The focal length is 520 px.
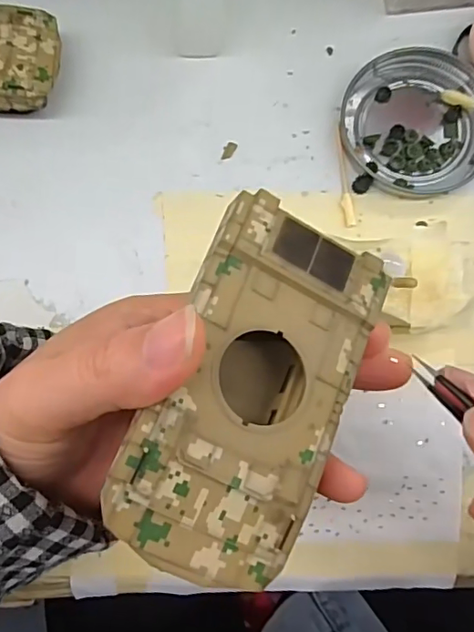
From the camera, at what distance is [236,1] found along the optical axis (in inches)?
12.08

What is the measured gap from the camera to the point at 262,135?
0.293 metres

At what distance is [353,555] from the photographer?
24.9 centimetres

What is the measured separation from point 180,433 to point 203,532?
25mm

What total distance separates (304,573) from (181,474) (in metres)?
0.158

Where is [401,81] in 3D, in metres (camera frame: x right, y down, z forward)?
(0.085, -0.123, 0.303)

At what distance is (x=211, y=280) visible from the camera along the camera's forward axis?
13.5cm

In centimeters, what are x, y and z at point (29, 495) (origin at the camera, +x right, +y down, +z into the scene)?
(-5.9, 5.1, 13.7)

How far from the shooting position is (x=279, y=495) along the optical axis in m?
0.129

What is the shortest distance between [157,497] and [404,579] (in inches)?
7.30

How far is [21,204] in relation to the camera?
0.272 m

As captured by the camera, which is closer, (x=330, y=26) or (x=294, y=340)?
(x=294, y=340)

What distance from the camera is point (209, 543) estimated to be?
0.401 feet

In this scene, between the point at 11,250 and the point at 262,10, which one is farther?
the point at 262,10

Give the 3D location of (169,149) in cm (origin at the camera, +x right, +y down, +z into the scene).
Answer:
(-3.8, -8.9, 28.7)

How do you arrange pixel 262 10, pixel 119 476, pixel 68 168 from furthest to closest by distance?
pixel 262 10, pixel 68 168, pixel 119 476

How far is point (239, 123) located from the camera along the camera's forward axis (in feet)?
0.963

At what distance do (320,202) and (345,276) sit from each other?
0.479 ft

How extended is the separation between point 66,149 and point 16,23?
0.211 ft

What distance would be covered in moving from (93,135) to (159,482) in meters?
0.226

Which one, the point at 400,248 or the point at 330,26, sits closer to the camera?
the point at 400,248

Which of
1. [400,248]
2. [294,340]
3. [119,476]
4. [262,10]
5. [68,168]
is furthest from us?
[262,10]

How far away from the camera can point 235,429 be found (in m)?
0.128
